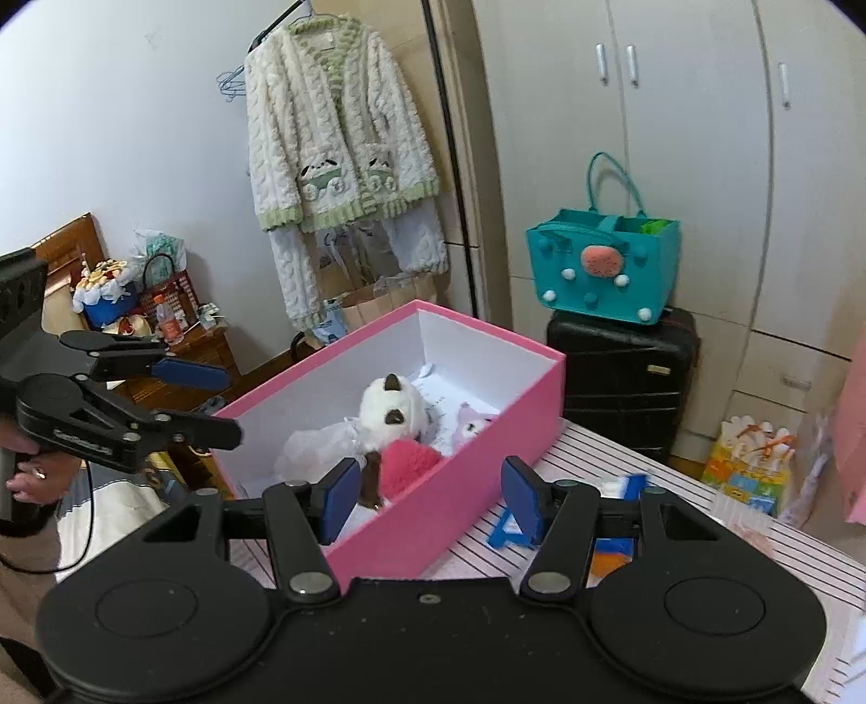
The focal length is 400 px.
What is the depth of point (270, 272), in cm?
162.7
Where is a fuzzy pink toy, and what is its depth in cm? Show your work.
Position in the image: (407, 460)
Edge pixels: (379, 480), (425, 445)
Span in pixels = √((425 − 379)² + (480 − 445)²) = 58 px
True span ≈ 5.7 cm
Depth = focal length × true span / span in pixels = 400 × 5.7 / 58 = 39.3 cm
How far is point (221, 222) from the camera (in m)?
1.387
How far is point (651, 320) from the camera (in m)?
0.755
